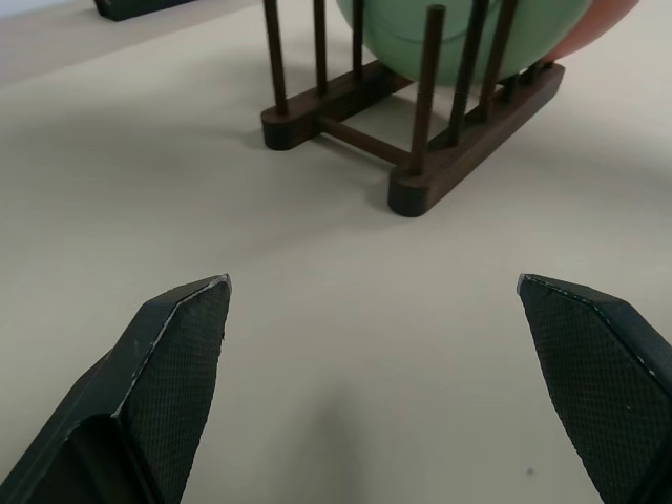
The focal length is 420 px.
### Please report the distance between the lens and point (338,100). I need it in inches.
11.3 inches

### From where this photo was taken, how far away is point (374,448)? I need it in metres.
0.131 metres

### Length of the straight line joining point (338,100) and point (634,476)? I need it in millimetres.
268 millimetres

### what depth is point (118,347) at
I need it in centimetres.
6.6 centimetres

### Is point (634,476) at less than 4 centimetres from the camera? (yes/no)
no

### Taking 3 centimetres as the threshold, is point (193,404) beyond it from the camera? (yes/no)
yes

